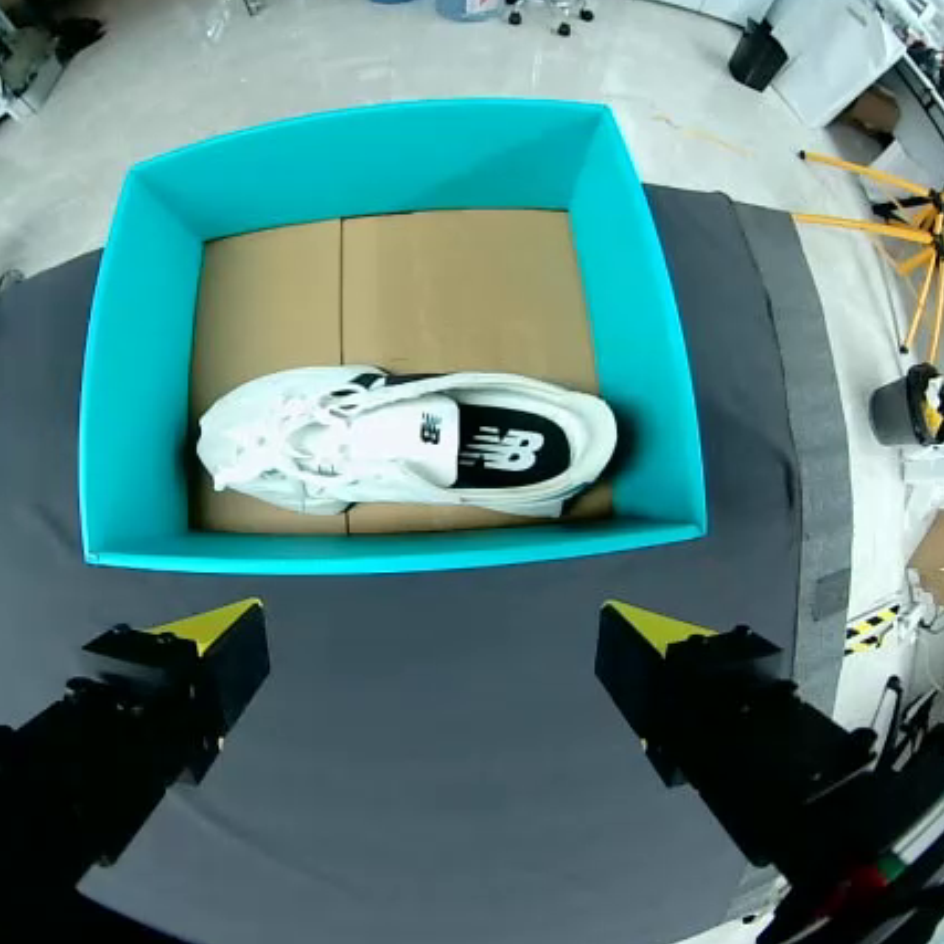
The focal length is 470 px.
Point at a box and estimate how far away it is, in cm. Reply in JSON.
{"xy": [343, 166], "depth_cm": 31.3}
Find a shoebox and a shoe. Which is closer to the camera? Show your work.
Shoebox: pixel (476, 233), depth ≈ 38.3 cm
Shoe: pixel (303, 438), depth ≈ 28.2 cm
Compare the depths: 28.2 < 38.3
Closer to the camera: shoe
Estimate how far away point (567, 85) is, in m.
1.304
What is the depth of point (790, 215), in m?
0.394
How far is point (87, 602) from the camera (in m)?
0.356
